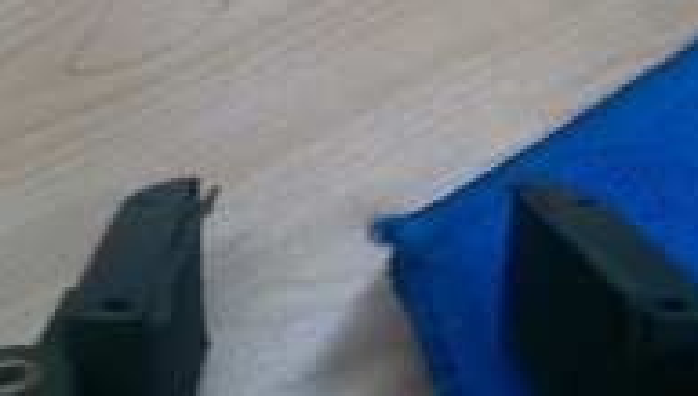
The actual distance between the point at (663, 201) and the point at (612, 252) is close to 4 centimeters.
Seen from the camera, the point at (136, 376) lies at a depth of 7 centimeters.
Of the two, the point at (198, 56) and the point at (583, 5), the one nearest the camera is the point at (198, 56).
